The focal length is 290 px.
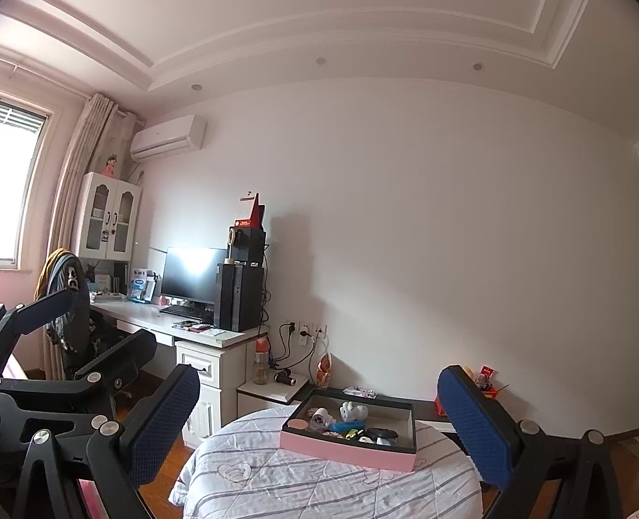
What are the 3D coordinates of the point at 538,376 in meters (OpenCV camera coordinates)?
(1.412, 0.701, 1.306)

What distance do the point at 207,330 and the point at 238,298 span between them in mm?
244

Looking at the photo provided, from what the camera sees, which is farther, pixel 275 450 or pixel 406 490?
pixel 275 450

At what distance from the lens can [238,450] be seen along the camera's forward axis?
463 millimetres

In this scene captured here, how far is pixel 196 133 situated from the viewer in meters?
2.041

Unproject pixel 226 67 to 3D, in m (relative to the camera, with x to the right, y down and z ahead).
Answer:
(-0.687, -1.485, 1.732)

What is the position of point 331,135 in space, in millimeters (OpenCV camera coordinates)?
(83, -853, 1834)

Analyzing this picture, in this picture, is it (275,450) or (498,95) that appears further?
(498,95)

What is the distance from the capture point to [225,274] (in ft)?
4.919

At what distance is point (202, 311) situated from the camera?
177.5 centimetres

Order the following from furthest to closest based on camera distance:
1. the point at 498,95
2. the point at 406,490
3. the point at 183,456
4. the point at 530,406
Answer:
the point at 498,95, the point at 530,406, the point at 183,456, the point at 406,490

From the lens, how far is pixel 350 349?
1.641 m

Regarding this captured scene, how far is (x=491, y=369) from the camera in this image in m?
1.397

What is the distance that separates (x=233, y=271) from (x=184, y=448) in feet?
3.606

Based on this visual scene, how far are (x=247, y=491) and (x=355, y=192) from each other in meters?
1.652

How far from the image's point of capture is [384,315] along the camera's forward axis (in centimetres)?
161.6

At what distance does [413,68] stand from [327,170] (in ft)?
3.326

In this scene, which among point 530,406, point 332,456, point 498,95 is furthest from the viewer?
point 498,95

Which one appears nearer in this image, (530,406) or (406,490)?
(406,490)

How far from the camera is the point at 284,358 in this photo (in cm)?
171.9

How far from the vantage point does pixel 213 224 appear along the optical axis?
1986mm

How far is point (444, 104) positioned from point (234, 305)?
1909 millimetres

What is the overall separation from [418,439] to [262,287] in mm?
1334
